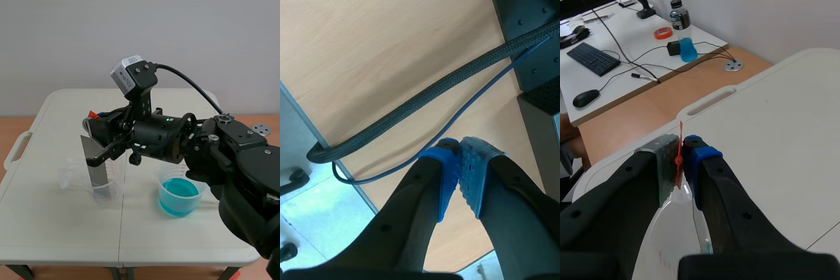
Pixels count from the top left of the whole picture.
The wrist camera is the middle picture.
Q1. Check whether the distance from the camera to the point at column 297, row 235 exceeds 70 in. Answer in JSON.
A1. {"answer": false}

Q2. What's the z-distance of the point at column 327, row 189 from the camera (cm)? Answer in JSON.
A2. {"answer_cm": 120.6}

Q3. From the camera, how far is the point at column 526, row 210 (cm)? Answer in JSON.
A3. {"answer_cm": 7.6}

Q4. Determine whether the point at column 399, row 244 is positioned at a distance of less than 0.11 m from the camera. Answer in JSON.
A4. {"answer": true}

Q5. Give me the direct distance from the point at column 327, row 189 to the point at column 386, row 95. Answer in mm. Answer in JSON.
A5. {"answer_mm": 1007}

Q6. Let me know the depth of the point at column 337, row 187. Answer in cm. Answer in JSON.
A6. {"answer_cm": 121.0}

